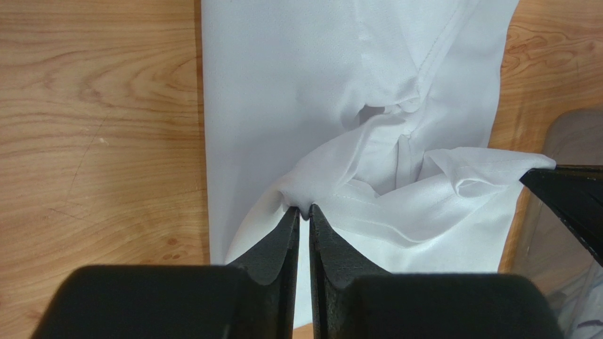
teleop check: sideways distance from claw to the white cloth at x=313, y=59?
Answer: Probably 0.4 cm to the right.
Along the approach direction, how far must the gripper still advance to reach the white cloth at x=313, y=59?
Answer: Around 8.6 cm to go.
